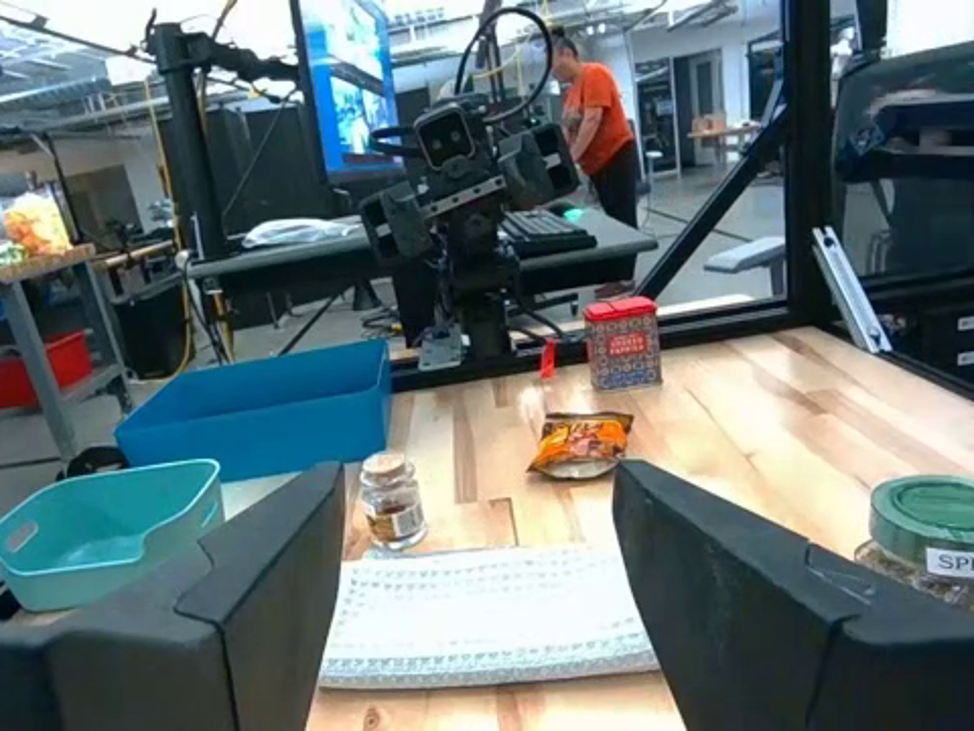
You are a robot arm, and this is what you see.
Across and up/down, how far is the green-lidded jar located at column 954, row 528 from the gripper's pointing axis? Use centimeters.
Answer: Shift 16.4 cm right and 6.5 cm down.
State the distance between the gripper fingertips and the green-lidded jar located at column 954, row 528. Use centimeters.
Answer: 19.6 cm from the fingertips.
